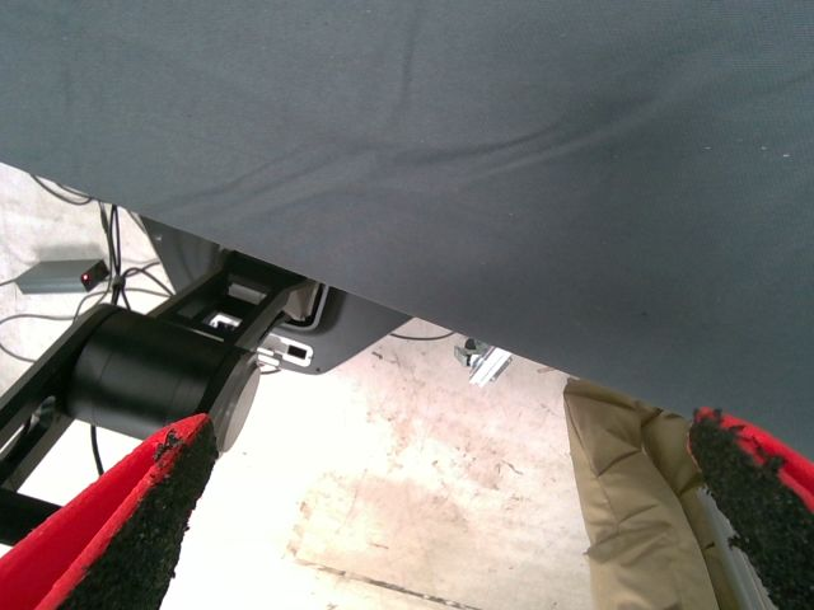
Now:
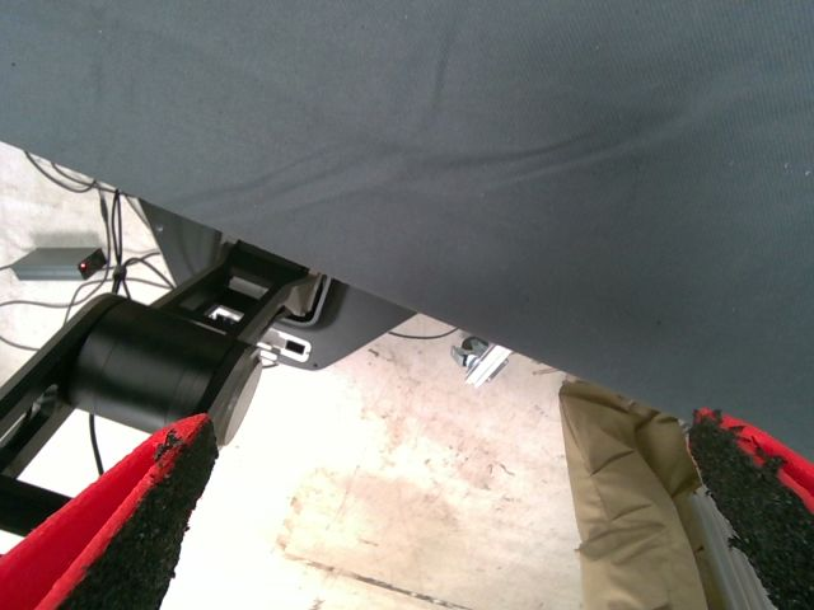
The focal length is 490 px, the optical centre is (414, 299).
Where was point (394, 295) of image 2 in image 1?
[375, 296]
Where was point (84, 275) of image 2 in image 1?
[87, 286]
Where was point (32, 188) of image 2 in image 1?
[33, 202]
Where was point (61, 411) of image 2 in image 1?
[60, 422]
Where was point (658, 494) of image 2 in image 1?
[664, 494]
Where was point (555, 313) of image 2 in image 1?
[537, 307]
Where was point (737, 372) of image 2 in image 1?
[726, 362]
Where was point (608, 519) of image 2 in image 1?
[616, 521]
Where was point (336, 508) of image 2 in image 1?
[345, 513]
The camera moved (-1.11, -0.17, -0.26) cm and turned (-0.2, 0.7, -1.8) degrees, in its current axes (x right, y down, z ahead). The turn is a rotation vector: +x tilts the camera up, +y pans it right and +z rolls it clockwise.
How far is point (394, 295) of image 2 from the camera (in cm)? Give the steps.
Match in image 1: (375, 296)
Lens distortion: small
With the camera's turn undone = (375, 296) rotated by (0.2, -0.7, 1.8) degrees = (369, 293)
Shift in x = 369 - 394 = -25 px
Pixels from centre = 369 - 414 = -45 px
Depth = (focal length × move right - pixels from centre × move ahead) / shift = (490 × (-1.11) - (-45) × (-0.26)) / (-25) = (-543.9 - 11.7) / (-25) = -555.6 / (-25) = 22.2 cm
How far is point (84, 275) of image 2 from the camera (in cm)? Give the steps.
Match in image 1: (87, 286)
Lens distortion: small
With the camera's turn undone = (87, 286) rotated by (0.2, -0.7, 1.8) degrees = (79, 274)
Shift in x = 79 - 84 = -5 px, too small to triangulate
Depth by eye ≈ 125.9 cm
